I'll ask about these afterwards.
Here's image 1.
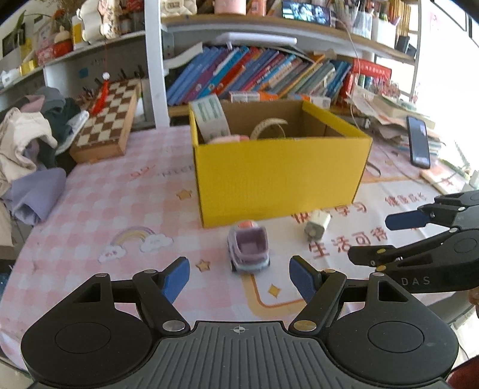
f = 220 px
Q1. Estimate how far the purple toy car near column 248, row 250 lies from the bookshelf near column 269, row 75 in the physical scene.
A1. approx. 60.8 centimetres

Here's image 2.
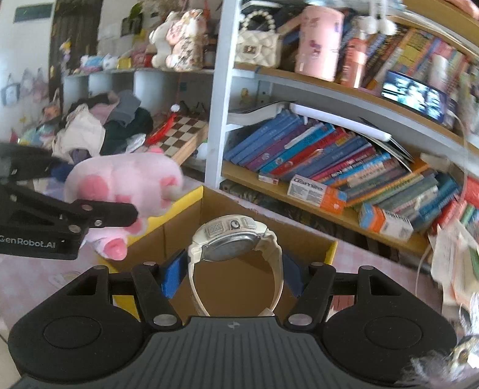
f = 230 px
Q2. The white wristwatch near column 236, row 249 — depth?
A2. approx. 13.5 centimetres

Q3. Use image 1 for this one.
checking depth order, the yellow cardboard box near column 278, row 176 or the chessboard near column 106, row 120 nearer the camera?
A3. the yellow cardboard box

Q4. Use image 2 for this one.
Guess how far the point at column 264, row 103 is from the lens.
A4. approx. 73.3 centimetres

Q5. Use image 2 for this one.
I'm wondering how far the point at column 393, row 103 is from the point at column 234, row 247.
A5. approx. 44.6 centimetres

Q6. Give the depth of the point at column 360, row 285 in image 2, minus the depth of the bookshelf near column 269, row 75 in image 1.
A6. -54.4 centimetres

